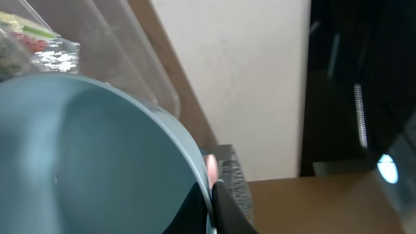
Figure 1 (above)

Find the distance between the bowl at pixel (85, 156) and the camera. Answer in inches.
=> It's roughly 4.8 inches from the lens.
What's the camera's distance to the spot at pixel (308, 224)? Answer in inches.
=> I'd say 41.5 inches.
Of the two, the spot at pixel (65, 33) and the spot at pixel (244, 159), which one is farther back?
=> The spot at pixel (244, 159) is more distant.
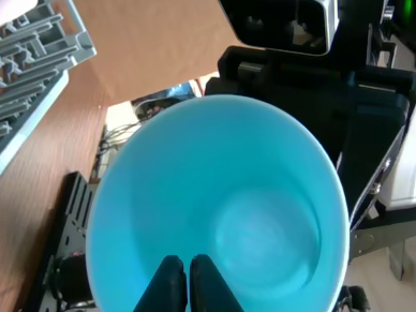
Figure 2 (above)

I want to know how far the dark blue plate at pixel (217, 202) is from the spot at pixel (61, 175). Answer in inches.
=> That's roughly 20.7 inches.
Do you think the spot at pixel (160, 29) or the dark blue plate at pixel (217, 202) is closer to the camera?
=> That's the dark blue plate at pixel (217, 202).
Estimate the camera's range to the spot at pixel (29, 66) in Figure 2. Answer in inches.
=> The spot at pixel (29, 66) in Figure 2 sits about 21.6 inches away.
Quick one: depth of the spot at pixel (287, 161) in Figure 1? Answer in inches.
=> Around 43.1 inches.
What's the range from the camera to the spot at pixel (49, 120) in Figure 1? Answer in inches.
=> That's 4.2 inches.
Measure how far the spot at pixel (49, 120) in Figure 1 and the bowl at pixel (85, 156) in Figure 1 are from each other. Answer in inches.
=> Close to 1.1 inches.
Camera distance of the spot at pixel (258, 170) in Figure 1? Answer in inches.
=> I'd say 46.3 inches.
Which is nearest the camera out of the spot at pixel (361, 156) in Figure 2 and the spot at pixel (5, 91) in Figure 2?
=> I'd say the spot at pixel (361, 156) in Figure 2.
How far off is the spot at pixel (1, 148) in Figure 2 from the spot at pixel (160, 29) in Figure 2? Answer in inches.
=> Estimated: 20.1 inches.
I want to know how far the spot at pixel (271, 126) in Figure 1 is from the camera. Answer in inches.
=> 34.5 inches or so.
